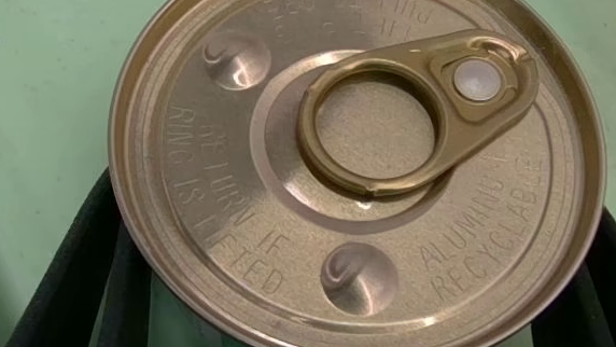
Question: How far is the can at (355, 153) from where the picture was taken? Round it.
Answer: 4 inches

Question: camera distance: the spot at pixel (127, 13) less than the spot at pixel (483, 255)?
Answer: no

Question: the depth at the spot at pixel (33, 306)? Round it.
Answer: 3 inches

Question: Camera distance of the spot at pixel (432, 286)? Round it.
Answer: 3 inches

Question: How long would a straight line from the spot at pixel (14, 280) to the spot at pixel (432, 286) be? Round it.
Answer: 3 inches

